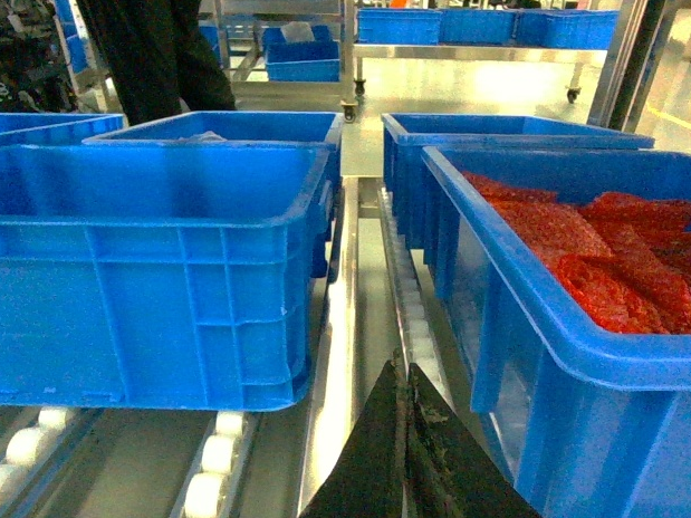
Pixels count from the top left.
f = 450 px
Please tell me the depth of pixel (115, 370) as seen from the camera.
A) 0.340m
B) 0.161m

A)

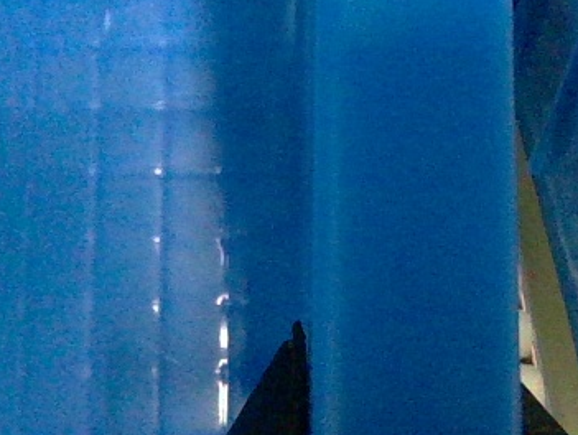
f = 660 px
Please tell me the depth of pixel (231, 140) as seen from the camera.
A) 0.114m
B) 0.217m

B)

